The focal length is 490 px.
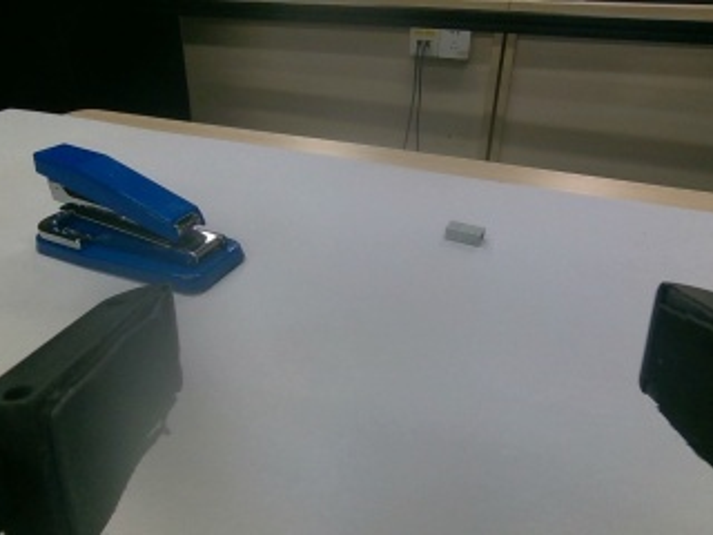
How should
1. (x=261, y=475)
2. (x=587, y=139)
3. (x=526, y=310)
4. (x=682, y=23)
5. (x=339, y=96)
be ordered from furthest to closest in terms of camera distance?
(x=339, y=96) → (x=587, y=139) → (x=682, y=23) → (x=526, y=310) → (x=261, y=475)

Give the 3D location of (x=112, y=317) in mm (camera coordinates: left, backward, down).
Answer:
(38, -75, 8)

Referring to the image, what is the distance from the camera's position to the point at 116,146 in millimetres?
476

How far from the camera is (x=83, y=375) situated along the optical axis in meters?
0.062

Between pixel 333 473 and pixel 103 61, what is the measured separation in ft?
3.795

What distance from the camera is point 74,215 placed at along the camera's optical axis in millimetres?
305

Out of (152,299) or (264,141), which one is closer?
(152,299)

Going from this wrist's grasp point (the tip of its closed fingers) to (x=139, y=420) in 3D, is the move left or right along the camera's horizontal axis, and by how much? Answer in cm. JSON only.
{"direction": "left", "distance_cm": 4.4}

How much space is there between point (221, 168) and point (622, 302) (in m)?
0.327

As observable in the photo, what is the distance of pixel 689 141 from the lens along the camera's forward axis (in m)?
1.291

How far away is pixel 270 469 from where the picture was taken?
179 millimetres

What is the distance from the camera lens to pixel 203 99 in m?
1.693

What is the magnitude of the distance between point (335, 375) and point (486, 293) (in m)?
0.102

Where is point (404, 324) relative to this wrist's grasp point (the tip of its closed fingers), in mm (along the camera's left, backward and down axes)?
(-14, -135, 21)

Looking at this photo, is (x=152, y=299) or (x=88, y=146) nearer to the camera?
(x=152, y=299)

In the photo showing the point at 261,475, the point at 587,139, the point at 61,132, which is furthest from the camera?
the point at 587,139

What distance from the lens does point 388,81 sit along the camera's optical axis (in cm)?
145.2

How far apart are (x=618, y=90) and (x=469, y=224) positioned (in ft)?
4.052

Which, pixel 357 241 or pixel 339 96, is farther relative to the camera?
pixel 339 96

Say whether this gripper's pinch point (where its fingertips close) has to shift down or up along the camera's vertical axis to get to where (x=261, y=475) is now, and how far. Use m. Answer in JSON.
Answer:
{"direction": "down", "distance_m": 0.068}

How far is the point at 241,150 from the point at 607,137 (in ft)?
4.078

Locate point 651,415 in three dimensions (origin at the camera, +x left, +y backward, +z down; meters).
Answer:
(-0.122, -0.197, 0.061)

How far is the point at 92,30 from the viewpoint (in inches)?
39.83

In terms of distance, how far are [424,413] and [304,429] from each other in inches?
1.96

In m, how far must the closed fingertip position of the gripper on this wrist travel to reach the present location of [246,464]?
0.108

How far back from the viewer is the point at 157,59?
1225 mm

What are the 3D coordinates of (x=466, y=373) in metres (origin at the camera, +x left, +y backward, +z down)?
(-0.050, -0.218, 0.048)
